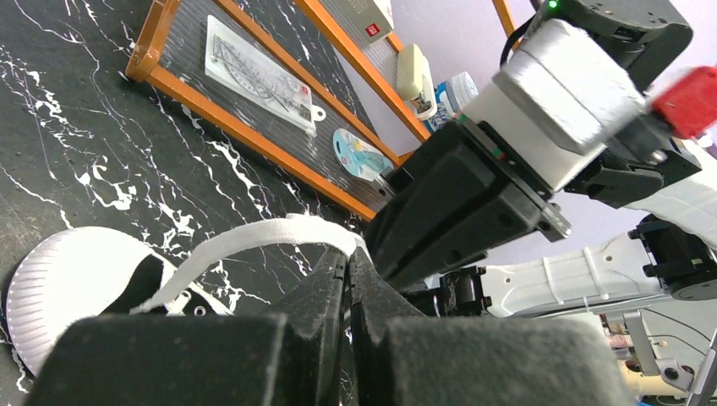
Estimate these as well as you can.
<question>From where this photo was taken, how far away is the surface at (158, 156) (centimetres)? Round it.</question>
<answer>32 centimetres</answer>
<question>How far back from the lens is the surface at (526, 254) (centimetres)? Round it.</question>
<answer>78 centimetres</answer>
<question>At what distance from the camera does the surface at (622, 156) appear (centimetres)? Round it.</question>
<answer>13 centimetres</answer>
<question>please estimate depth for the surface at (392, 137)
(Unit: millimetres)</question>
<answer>733 millimetres</answer>
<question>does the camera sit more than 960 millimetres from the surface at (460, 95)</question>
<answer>No</answer>
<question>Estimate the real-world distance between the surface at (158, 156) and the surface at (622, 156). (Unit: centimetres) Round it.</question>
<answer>33 centimetres</answer>
